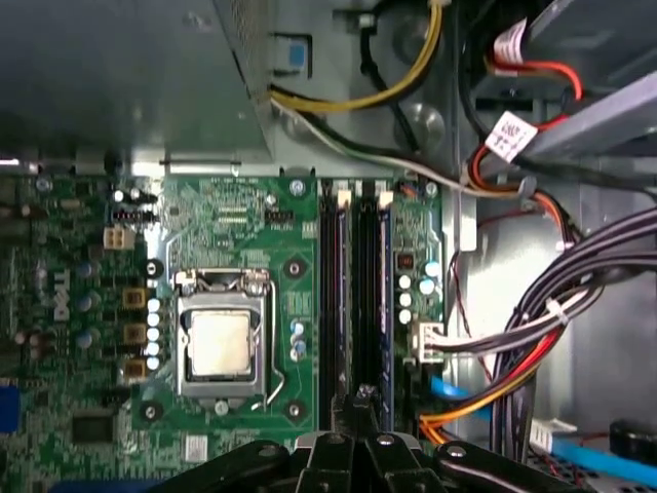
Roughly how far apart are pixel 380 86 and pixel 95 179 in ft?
0.536

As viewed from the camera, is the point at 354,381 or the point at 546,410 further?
the point at 546,410

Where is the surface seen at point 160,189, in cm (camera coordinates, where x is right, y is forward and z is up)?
(-8.8, 21.5, 3.3)

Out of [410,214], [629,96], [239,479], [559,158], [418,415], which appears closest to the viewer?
[239,479]

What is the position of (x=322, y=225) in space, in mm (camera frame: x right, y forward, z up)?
(-2, 217, 14)

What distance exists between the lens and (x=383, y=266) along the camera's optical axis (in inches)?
7.96

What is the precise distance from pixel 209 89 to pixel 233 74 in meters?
0.015

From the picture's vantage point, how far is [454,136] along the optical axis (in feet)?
0.763

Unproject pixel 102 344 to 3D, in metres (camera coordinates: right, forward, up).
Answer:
(-0.118, 0.212, -0.049)

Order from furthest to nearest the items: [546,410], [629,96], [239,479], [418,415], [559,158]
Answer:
[546,410], [418,415], [559,158], [629,96], [239,479]

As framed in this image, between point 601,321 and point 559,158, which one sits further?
point 601,321

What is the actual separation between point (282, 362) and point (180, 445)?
6.9 cm

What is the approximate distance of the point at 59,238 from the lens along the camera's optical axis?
211mm

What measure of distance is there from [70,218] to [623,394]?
33.5 cm

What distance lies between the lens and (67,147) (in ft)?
0.637

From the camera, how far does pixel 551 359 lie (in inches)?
9.59

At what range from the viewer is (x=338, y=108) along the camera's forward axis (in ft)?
0.628

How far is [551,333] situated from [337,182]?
0.125 m

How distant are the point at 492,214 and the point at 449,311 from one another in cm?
6.3

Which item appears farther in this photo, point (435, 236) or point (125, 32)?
point (435, 236)

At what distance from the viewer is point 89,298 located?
0.211 m

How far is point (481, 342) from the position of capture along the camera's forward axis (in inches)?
6.97

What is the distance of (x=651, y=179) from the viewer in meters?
0.184
